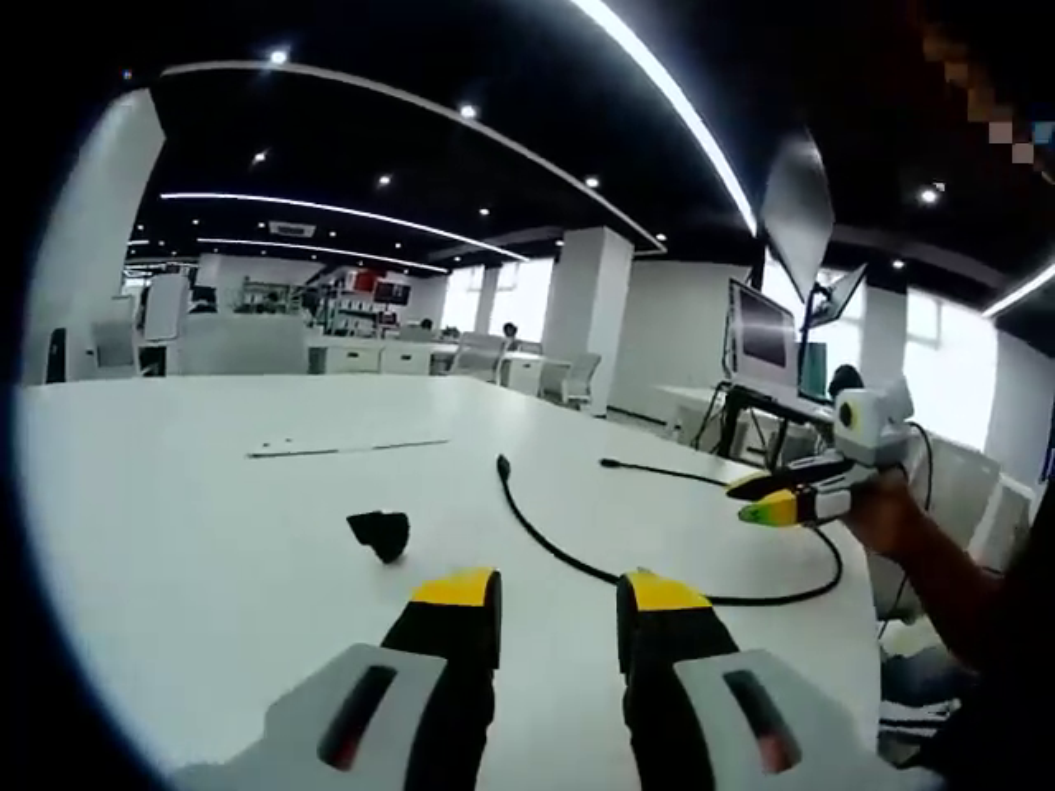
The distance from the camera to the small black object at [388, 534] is twenty-one centimetres.
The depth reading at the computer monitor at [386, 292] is four hundred eighty-seven centimetres.
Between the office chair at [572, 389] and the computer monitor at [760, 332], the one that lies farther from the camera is the office chair.
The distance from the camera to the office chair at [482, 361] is two hundred seventy-eight centimetres.
